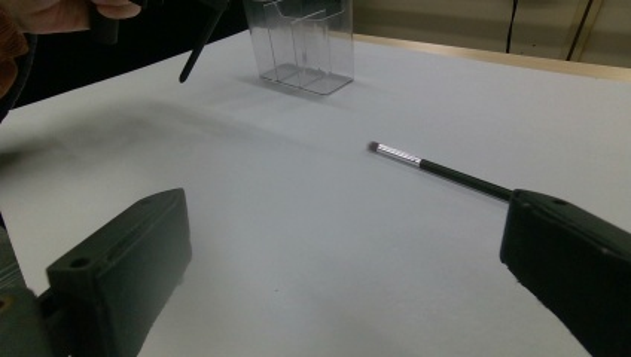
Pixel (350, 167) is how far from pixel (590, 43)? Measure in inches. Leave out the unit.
55.3

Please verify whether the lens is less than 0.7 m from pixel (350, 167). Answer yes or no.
yes

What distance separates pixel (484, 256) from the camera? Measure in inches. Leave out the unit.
7.5

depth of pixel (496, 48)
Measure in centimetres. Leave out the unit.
134.6

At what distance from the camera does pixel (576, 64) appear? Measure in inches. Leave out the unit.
16.7

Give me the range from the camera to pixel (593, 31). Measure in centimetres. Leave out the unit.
114.8

